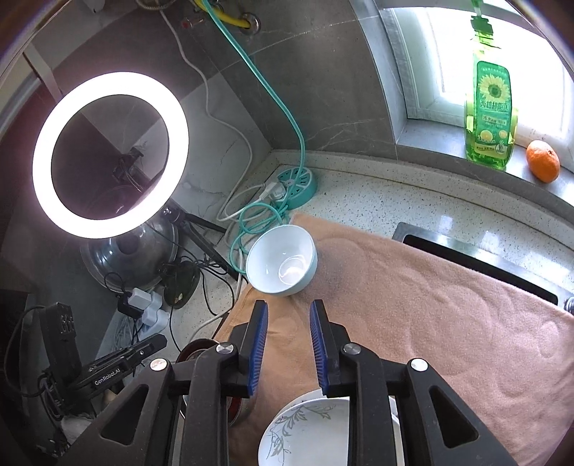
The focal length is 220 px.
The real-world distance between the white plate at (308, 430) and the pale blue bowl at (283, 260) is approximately 25.1 cm.
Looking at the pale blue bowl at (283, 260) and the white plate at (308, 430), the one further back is the pale blue bowl.
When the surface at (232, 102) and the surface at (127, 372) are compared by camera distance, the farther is the surface at (232, 102).
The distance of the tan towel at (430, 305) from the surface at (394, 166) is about 26.9 cm.
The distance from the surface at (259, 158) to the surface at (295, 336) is 46.6 cm.
